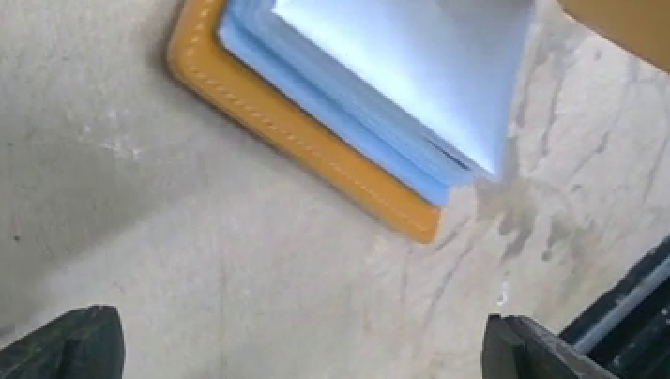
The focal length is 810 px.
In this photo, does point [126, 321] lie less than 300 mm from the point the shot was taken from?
yes
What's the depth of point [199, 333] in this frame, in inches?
7.5 in
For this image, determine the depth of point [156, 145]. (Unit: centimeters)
17.0 cm
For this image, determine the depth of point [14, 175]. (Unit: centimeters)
15.0 cm
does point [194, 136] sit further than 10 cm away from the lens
yes
